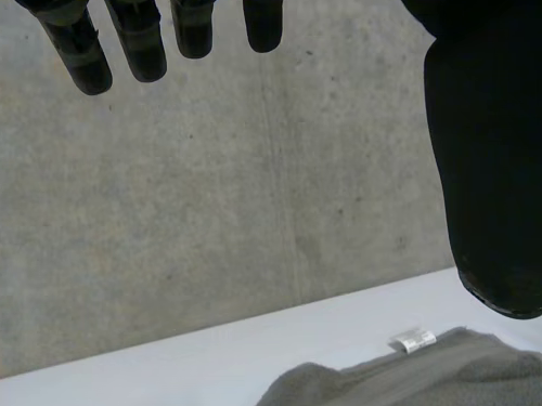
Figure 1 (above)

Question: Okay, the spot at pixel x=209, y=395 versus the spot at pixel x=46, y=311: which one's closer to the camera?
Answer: The spot at pixel x=209, y=395

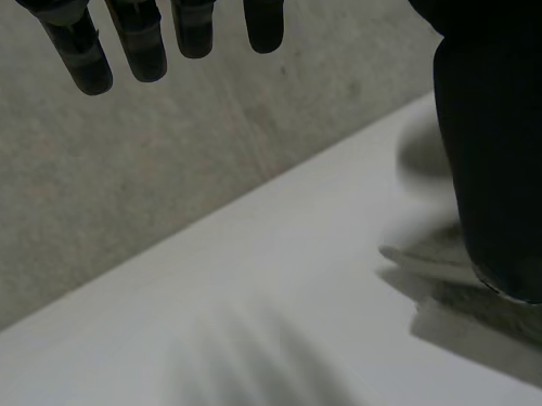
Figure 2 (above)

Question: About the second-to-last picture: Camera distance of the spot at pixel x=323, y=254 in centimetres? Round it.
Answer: 76 cm

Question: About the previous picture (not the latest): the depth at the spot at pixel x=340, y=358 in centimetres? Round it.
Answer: 56 cm

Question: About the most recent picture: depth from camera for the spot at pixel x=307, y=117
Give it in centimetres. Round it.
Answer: 73 cm

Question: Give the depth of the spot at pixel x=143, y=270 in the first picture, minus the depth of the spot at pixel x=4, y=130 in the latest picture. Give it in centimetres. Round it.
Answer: 11 cm

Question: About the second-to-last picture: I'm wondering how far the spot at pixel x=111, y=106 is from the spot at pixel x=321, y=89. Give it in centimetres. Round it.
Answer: 34 cm

